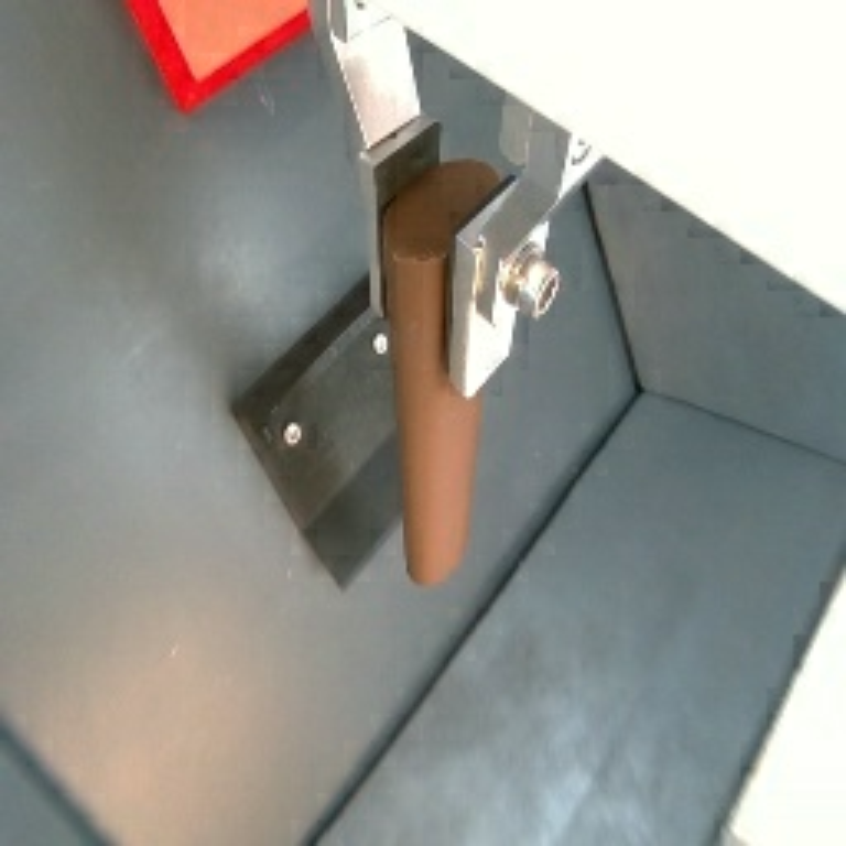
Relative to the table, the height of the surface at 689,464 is 55 millimeters.
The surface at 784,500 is 111 millimeters above the table.
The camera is 322 millimeters above the table.
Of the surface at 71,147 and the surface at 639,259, the surface at 639,259 is higher.
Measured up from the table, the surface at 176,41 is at 49 millimeters.
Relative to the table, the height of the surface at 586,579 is 42 millimeters.
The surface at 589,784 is 92 millimeters above the table.
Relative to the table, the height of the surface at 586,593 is 45 millimeters.
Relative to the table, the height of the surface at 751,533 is 103 millimeters.
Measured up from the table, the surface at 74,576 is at 0 millimeters.
